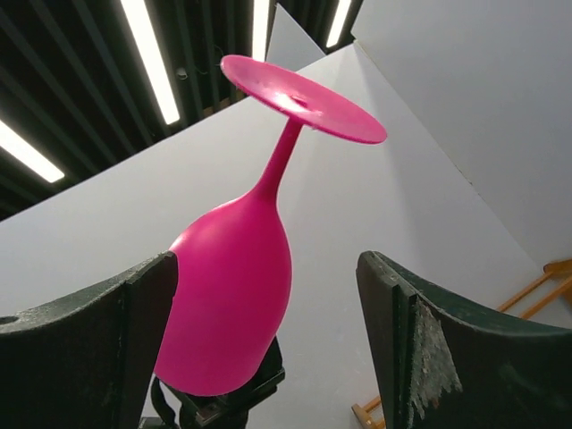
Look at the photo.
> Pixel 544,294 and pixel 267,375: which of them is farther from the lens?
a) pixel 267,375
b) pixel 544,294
b
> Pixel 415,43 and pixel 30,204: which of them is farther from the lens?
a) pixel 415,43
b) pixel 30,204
b
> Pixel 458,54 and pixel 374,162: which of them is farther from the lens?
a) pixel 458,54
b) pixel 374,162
b
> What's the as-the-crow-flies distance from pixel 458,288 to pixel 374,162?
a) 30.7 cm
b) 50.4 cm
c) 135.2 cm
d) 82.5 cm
a
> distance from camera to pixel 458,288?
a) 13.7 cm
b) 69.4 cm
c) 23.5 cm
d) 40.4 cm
b
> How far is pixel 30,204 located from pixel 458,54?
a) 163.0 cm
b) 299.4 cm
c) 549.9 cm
b
